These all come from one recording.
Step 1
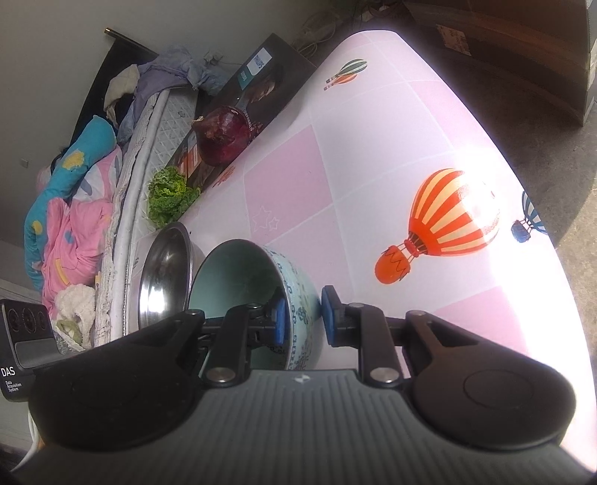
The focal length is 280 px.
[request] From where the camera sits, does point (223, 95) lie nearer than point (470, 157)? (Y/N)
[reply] N
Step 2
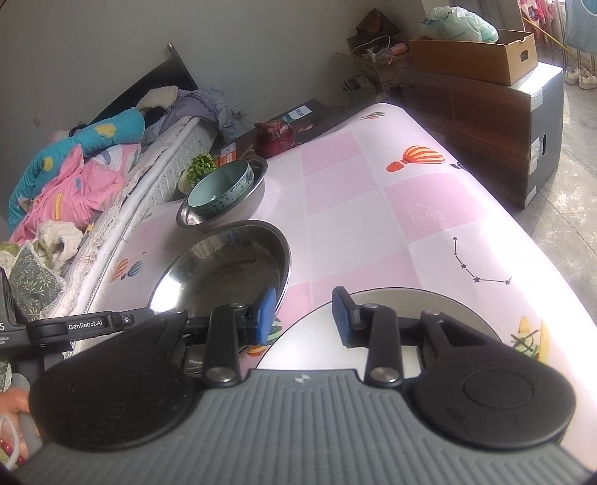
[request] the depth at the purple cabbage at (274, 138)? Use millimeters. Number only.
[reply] 605
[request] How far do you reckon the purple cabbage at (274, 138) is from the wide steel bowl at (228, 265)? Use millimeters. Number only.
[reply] 365
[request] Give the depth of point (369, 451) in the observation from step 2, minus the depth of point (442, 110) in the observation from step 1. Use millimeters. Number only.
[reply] -160
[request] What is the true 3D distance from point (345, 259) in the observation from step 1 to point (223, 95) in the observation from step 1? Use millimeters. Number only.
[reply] 601
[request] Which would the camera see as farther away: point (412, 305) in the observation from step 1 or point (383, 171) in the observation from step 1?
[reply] point (383, 171) in the observation from step 1
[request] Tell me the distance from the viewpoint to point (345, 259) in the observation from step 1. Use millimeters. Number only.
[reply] 191
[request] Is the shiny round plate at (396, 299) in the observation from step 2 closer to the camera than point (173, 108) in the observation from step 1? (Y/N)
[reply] Y
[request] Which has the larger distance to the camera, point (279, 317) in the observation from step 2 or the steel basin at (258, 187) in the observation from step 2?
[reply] steel basin at (258, 187) in the observation from step 2
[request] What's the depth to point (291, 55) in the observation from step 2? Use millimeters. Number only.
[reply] 1549
